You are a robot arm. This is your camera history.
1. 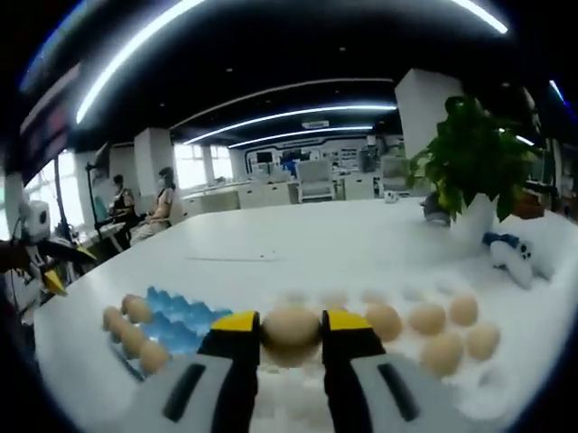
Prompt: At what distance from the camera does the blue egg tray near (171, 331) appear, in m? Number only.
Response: 0.170

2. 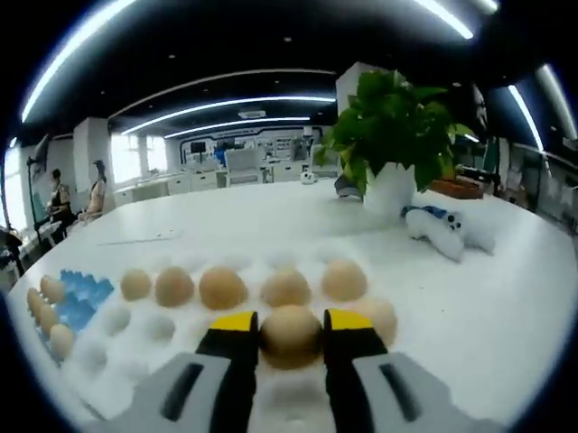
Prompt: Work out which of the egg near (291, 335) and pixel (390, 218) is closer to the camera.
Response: egg near (291, 335)

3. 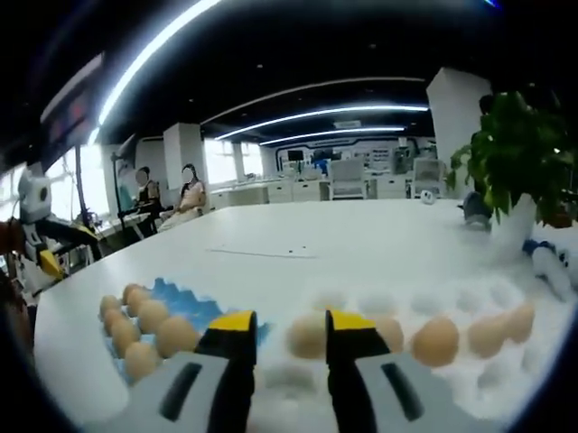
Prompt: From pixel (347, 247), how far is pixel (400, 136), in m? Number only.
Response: 6.443

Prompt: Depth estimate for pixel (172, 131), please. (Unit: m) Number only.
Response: 3.356

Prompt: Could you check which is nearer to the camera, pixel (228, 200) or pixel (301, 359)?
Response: pixel (301, 359)

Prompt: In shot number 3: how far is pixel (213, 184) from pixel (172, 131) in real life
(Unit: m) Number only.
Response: 2.031

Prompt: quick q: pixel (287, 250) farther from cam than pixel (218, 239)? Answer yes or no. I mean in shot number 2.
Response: No.

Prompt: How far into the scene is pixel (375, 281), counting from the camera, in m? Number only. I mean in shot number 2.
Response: 0.143

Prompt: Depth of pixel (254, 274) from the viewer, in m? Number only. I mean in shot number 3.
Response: 0.306

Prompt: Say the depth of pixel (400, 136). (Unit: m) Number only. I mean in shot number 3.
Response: 4.979

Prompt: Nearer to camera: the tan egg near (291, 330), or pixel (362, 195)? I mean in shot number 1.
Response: tan egg near (291, 330)

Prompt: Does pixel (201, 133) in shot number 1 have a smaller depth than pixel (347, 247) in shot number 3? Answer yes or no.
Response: No.

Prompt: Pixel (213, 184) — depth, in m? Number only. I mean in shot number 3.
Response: 5.057

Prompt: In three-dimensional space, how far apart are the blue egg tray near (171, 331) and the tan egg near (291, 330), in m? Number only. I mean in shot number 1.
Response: 0.182

